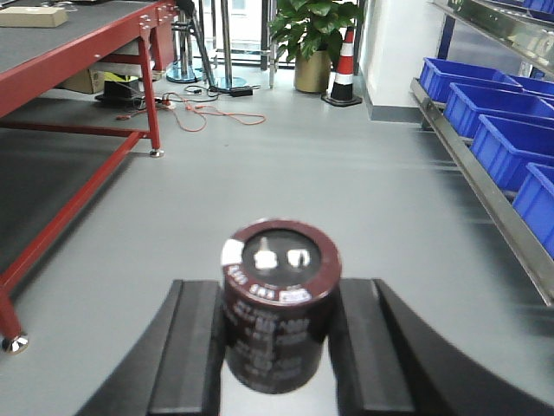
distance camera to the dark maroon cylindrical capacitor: 0.3 ft
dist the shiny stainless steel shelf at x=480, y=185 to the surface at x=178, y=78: 8.5 ft
